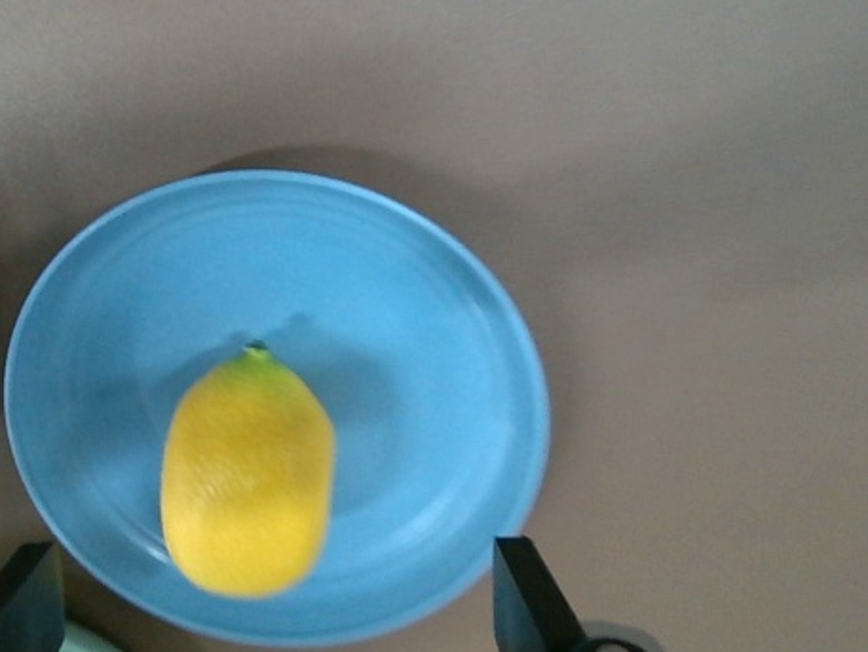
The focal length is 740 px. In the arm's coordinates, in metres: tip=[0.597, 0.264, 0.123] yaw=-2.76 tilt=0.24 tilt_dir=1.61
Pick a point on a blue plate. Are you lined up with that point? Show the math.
Blue plate: pixel (418, 354)
Spot straight below the gripper: (320, 338)
Offset right in the picture ~ 0.037 m
Offset up in the picture ~ -0.005 m
Picture right, in the arm's axes = (cos(yaw), sin(yaw)) = (cos(-2.76), sin(-2.76)) = (-0.928, -0.372)
Picture up, in the arm's axes = (-sin(yaw), cos(yaw)) = (0.372, -0.928)
Move = offset right * picture right + offset up * picture up = 0.037 * (-0.928, -0.372) + (-0.005) * (0.372, -0.928) = (-0.036, -0.009) m
Goal = tip + move = (0.597, 0.264) + (-0.036, -0.009) = (0.561, 0.255) m
Distance to move = sqrt((-0.036)**2 + (-0.009)**2) = 0.037 m
Lined up (within 0.02 m)? 0.037 >= 0.02, so no
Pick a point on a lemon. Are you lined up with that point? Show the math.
Lemon: pixel (247, 468)
Spot straight below the gripper: (320, 338)
Offset right in the picture ~ -0.018 m
Offset up in the picture ~ -0.020 m
Picture right, in the arm's axes = (cos(yaw), sin(yaw)) = (cos(-2.76), sin(-2.76)) = (-0.928, -0.372)
Picture up, in the arm's axes = (-sin(yaw), cos(yaw)) = (0.372, -0.928)
Move = offset right * picture right + offset up * picture up = -0.018 * (-0.928, -0.372) + (-0.020) * (0.372, -0.928) = (0.009, 0.025) m
Goal = tip + move = (0.597, 0.264) + (0.009, 0.025) = (0.606, 0.289) m
Distance to move = sqrt(0.009**2 + 0.025**2) = 0.027 m
Lined up (within 0.02 m)? 0.027 >= 0.02, so no
